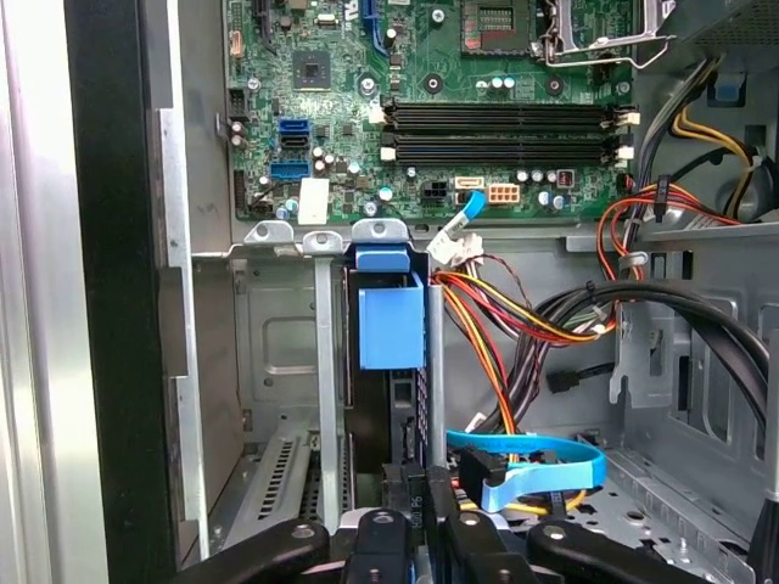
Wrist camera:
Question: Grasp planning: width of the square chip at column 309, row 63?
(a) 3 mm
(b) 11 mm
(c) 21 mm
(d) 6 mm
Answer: (c) 21 mm

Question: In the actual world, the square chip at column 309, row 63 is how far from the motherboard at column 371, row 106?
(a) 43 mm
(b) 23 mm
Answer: (a) 43 mm

